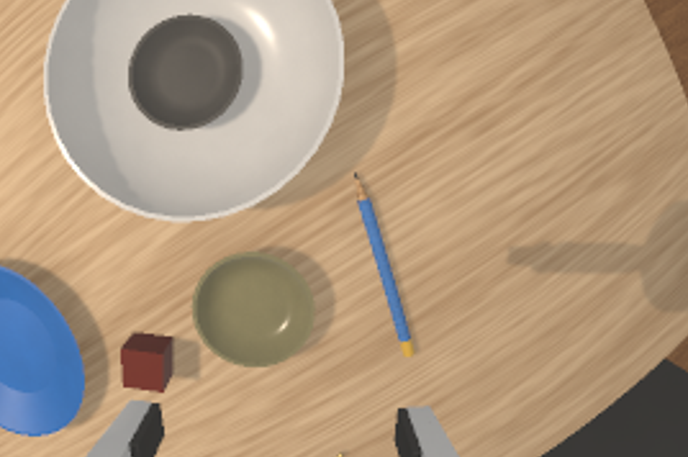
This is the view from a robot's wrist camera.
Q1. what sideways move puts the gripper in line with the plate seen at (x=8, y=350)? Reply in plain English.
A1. The lateral shift required before the jaws line up with the plate seen at (x=8, y=350) is 0.243 m left.

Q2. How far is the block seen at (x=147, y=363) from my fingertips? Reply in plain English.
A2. Distance from the fingertips to the block seen at (x=147, y=363): 0.220 m.

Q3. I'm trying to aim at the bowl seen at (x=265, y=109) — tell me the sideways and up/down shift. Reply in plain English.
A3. You point straight at the bowl seen at (x=265, y=109) after moving 0.020 m left and 0.093 m up.

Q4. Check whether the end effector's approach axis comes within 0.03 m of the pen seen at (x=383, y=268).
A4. no

